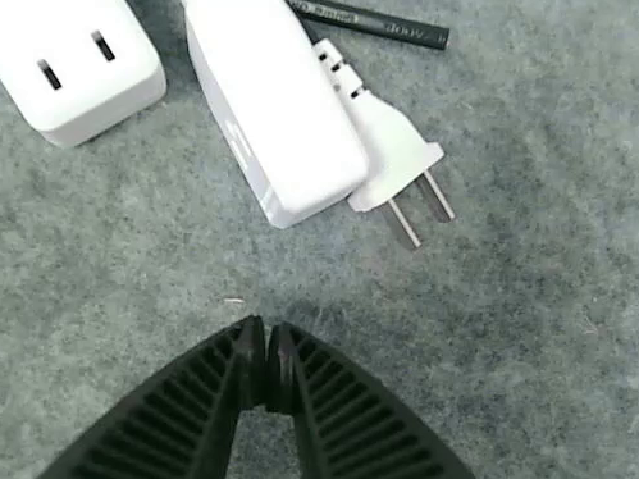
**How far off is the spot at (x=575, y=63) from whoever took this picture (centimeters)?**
Looks like 16.5 centimeters.

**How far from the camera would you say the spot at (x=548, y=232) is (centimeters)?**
Around 15.8 centimeters.

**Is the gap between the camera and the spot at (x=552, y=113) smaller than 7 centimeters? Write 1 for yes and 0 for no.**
0

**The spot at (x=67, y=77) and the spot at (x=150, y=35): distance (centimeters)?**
Close to 3.3 centimeters.

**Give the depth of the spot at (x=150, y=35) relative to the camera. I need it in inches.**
The depth is 5.6 inches.

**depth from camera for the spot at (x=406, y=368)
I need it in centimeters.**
Maybe 14.6 centimeters.

